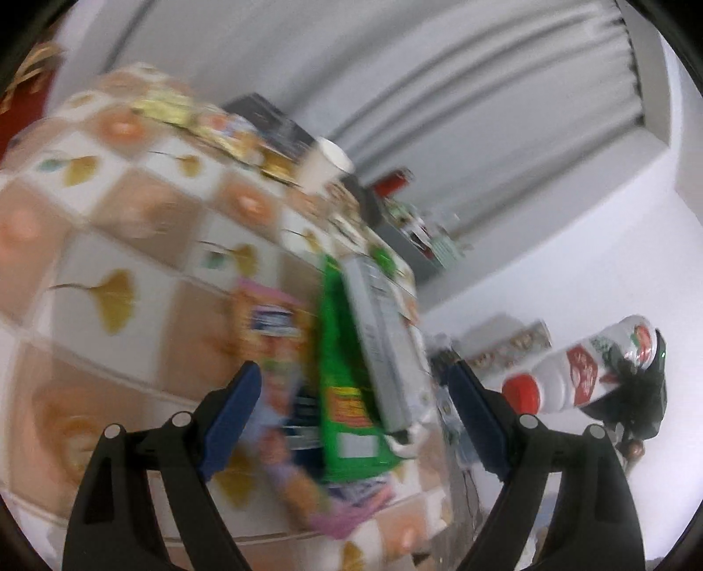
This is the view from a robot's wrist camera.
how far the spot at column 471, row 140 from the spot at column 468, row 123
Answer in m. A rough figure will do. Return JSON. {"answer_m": 0.10}
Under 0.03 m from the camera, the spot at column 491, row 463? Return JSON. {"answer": false}
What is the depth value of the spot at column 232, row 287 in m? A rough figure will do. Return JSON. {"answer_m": 0.23}
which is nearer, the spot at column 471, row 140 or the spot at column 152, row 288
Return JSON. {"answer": "spot at column 152, row 288"}
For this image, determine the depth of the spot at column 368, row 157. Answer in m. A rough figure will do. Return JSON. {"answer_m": 1.06}
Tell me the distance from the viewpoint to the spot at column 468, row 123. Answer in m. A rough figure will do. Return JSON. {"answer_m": 0.98}
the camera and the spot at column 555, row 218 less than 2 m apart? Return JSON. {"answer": true}
